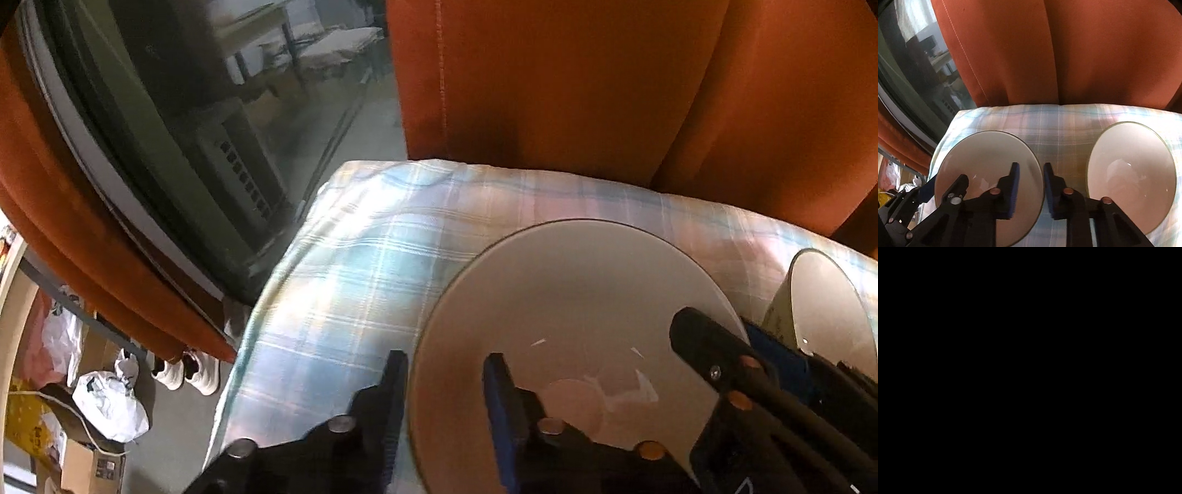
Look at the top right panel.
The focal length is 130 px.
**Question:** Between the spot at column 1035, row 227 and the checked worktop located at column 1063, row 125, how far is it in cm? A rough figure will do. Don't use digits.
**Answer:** Sixteen centimetres.

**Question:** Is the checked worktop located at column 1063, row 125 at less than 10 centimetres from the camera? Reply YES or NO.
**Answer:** NO.

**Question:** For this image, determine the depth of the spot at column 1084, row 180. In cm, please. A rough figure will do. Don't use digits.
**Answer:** Fifteen centimetres.

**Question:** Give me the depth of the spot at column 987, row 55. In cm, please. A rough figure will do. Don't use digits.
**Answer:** Eighteen centimetres.

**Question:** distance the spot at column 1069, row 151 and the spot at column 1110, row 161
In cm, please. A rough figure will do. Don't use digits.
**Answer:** Six centimetres.

